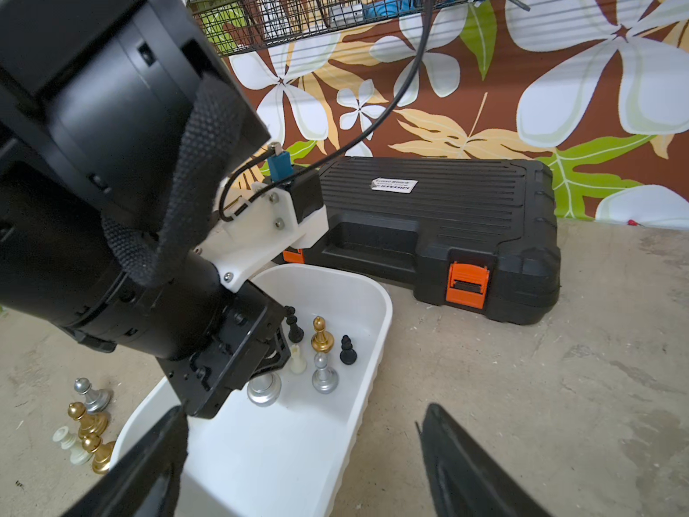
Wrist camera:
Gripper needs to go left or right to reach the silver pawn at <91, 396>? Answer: Left
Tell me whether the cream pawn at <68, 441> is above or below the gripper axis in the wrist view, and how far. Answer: Down 0.173 metres
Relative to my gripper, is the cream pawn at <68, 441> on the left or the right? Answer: Left
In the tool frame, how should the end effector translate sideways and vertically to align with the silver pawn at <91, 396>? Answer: Left 0.226 metres / down 0.179 metres
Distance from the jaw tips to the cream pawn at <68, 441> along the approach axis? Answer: 0.103 metres
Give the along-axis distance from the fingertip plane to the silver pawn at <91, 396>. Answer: 0.152 metres
